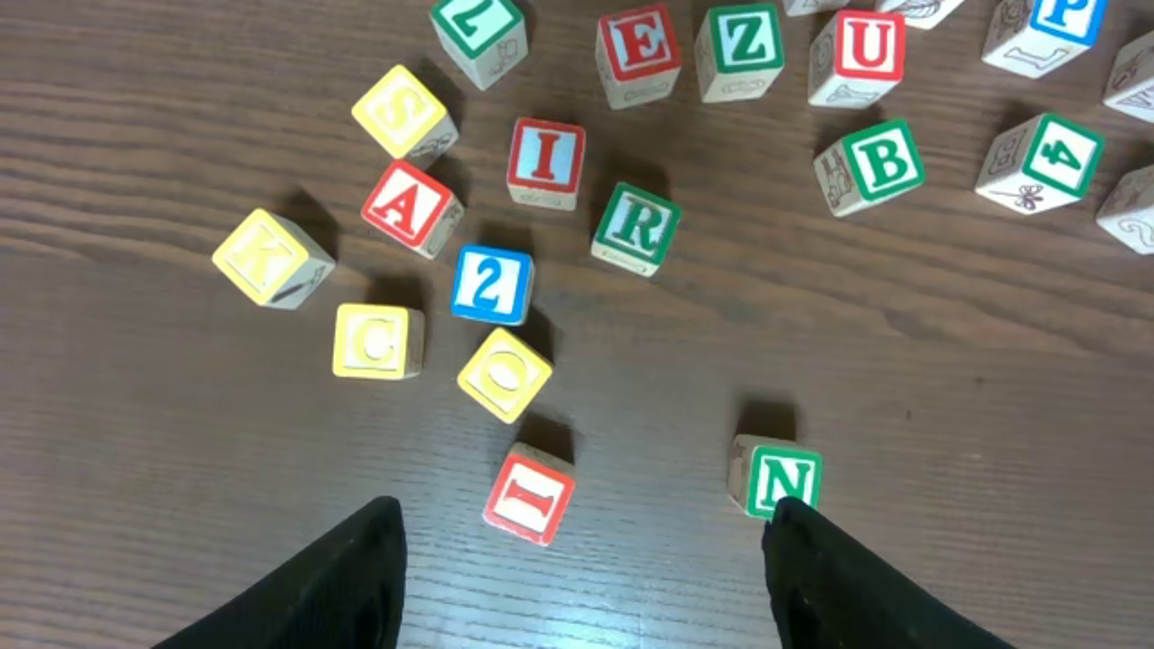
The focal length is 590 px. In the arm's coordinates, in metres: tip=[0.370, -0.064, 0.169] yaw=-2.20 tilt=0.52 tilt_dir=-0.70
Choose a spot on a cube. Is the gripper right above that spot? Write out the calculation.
Cube: pixel (1039, 168)
Spot straight below the gripper: (563, 422)
Error right in the picture ≈ 0.203 m
Error up in the picture ≈ 0.112 m
Picture right, in the arm's axes = (cos(yaw), sin(yaw)) = (cos(-2.20), sin(-2.20)) = (-0.589, -0.808)
Picture up, in the arm's axes = (-sin(yaw), cos(yaw)) = (0.808, -0.589)
Move = error right * picture right + error up * picture up = 0.203 * (-0.589, -0.808) + 0.112 * (0.808, -0.589) = (-0.029, -0.230) m
Target = tip + move = (0.370, -0.064) + (-0.029, -0.230) = (0.341, -0.294) m
Distance to move = sqrt((-0.029)^2 + (-0.230)^2) = 0.232 m
Lined up (within 0.02 m)? 0.232 >= 0.02, so no
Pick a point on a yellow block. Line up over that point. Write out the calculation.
Yellow block: pixel (507, 372)
Spot straight below the gripper: (563, 422)
Error right in the picture ≈ -0.024 m
Error up in the picture ≈ 0.023 m
Picture right, in the arm's axes = (cos(yaw), sin(yaw)) = (cos(-2.20), sin(-2.20)) = (-0.589, -0.808)
Picture up, in the arm's axes = (-sin(yaw), cos(yaw)) = (0.808, -0.589)
Move = error right * picture right + error up * picture up = -0.024 * (-0.589, -0.808) + 0.023 * (0.808, -0.589) = (0.033, 0.006) m
Target = tip + move = (0.370, -0.064) + (0.033, 0.006) = (0.403, -0.058) m
Distance to move = sqrt(0.033^2 + 0.006^2) = 0.034 m
Lined up to begin with (within 0.02 m)? 0.034 >= 0.02, so no
